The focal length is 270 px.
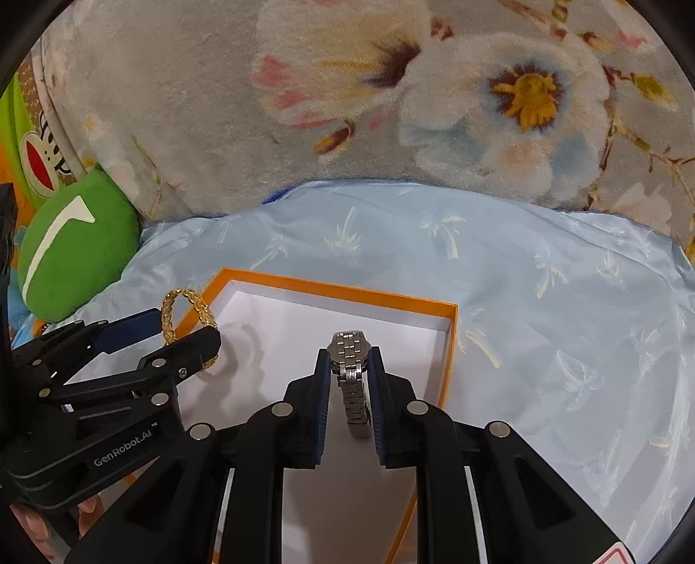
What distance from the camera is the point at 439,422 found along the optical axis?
0.222 feet

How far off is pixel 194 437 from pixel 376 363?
7.2cm

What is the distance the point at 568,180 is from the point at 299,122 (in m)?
0.29

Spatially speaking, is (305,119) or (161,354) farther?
(305,119)

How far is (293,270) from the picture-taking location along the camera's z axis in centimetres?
24.6

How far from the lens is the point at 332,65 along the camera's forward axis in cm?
17.4

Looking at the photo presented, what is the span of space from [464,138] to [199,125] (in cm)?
29.6

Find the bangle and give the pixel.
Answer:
[188, 323]

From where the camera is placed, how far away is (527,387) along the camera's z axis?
5.62 inches

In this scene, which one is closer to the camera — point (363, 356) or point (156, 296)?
point (363, 356)

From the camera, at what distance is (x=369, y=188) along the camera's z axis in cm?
26.6

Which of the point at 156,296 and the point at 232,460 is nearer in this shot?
the point at 232,460

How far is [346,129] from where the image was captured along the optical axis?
0.23m

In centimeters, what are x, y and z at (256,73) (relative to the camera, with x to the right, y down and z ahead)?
(-9.0, -21.4, 18.7)

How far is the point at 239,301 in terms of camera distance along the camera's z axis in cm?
23.6

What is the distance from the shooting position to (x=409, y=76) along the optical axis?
0.17 metres

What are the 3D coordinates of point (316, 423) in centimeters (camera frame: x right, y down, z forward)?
(-1.0, 3.9, 7.3)

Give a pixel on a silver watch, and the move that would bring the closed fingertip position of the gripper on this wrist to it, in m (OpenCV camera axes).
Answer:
(350, 369), offset (-0.001, -0.003, -0.015)

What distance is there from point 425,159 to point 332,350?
0.22 m
